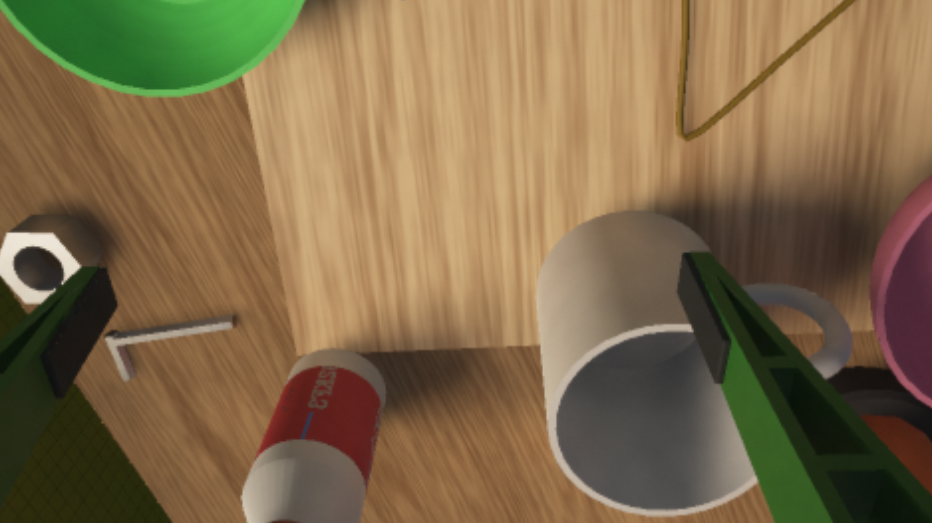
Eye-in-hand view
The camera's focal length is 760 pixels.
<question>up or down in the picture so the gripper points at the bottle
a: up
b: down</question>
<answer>b: down</answer>
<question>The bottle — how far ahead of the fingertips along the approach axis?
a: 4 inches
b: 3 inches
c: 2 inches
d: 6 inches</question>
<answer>d: 6 inches</answer>
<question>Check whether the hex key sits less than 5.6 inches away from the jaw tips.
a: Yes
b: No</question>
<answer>b: No</answer>
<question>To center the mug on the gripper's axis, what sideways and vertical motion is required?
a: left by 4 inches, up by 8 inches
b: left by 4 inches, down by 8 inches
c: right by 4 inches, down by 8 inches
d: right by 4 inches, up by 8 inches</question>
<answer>c: right by 4 inches, down by 8 inches</answer>
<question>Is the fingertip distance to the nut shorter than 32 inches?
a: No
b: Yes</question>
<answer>b: Yes</answer>
